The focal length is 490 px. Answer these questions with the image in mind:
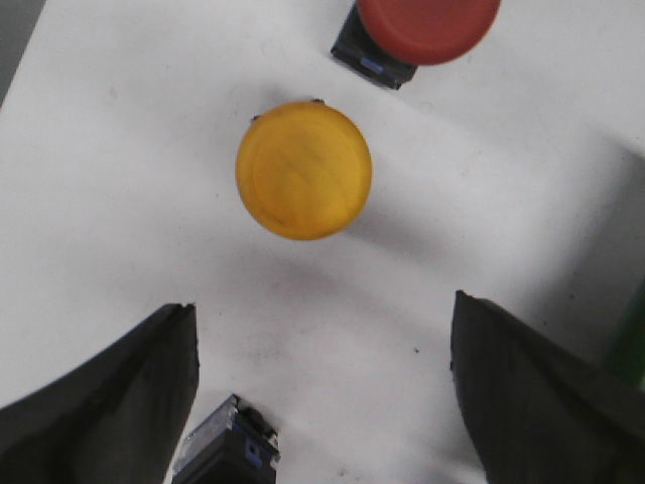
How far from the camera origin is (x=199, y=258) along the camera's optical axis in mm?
215

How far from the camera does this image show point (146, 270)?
214mm

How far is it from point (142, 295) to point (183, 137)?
0.071 m

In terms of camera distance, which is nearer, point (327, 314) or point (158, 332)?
point (158, 332)

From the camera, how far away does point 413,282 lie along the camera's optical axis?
223 mm

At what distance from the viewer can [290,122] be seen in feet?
0.443

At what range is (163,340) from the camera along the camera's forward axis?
0.318 ft

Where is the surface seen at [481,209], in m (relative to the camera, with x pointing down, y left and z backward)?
(-0.005, -0.070, -0.219)

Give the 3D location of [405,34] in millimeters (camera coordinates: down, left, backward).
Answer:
(-49, -22, -130)

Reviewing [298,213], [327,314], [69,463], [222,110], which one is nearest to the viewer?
[69,463]

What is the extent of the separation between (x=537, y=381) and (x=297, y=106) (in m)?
0.090

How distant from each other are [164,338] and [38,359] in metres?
0.158

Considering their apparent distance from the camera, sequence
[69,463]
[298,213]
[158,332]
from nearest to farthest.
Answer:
[69,463]
[158,332]
[298,213]

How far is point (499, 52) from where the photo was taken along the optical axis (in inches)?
8.15

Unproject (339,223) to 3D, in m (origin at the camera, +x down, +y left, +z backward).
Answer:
(0.001, -0.004, -0.141)

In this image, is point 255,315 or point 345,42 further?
point 255,315

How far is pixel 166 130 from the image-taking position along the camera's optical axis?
20.4cm

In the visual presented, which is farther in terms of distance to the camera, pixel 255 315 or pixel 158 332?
pixel 255 315

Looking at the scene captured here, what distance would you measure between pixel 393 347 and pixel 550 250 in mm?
83

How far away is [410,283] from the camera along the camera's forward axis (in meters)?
0.224

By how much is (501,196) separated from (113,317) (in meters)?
0.178

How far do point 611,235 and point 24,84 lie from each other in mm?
256

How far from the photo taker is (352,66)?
19.1 centimetres
